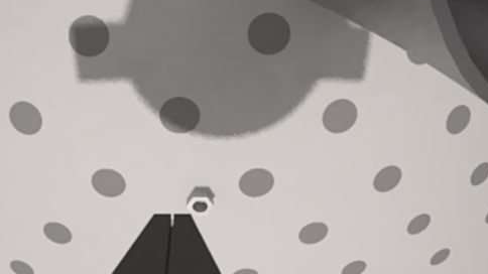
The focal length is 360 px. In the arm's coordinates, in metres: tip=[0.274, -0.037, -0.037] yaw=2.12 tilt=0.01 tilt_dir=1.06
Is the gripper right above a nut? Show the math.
Nut: at (200, 208)
Going straight down, the gripper lands at: (179, 144)
Gap right in the image ≈ 0.010 m
Gap up in the image ≈ -0.039 m
Image right, in the arm's axes = (cos(yaw), sin(yaw)) = (cos(2.12), sin(2.12)) = (-0.522, 0.853)
Image up, in the arm's axes = (-sin(yaw), cos(yaw)) = (-0.853, -0.522)
Move = gap right × image right + gap up × image up = 0.010 × (-0.522, 0.853) + (-0.039) × (-0.853, -0.522) = (0.028, 0.029) m
New position = tip + move = (0.274, -0.037) + (0.028, 0.029) = (0.302, -0.008) m
Distance to move = √(0.028² + 0.029²) = 0.040 m
Lined up (within 0.02 m)? 0.040 ≥ 0.02, so no
